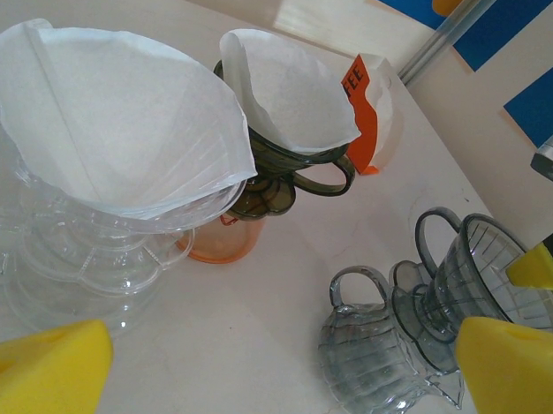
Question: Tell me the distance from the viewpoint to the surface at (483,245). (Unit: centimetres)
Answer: That's 26.2 cm.

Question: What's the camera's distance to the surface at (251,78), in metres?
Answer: The depth is 0.247 m.

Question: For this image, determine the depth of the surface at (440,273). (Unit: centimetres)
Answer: Roughly 24.1 cm.

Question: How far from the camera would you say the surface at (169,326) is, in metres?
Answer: Around 0.279 m.

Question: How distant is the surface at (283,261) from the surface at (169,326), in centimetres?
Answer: Around 13.8 cm, point to point.

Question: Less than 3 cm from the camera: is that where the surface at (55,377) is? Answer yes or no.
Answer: no

